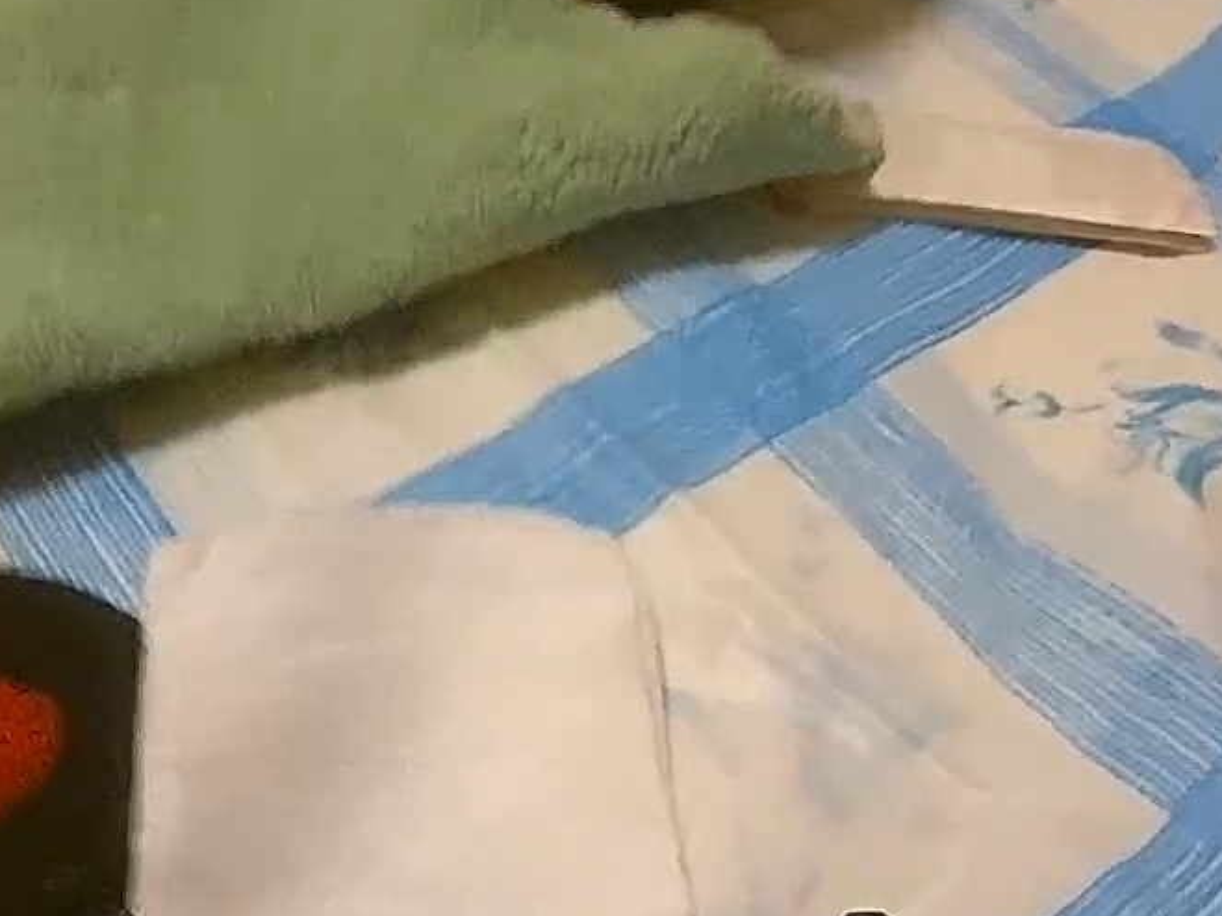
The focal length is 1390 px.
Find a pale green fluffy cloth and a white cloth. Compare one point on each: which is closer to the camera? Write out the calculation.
Pale green fluffy cloth: at (49, 86), depth ≈ 22.2 cm
White cloth: at (399, 722), depth ≈ 19.5 cm
Comparison: 19.5 < 22.2
Answer: white cloth
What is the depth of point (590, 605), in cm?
20.5
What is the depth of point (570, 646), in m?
0.20
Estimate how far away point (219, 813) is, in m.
0.19
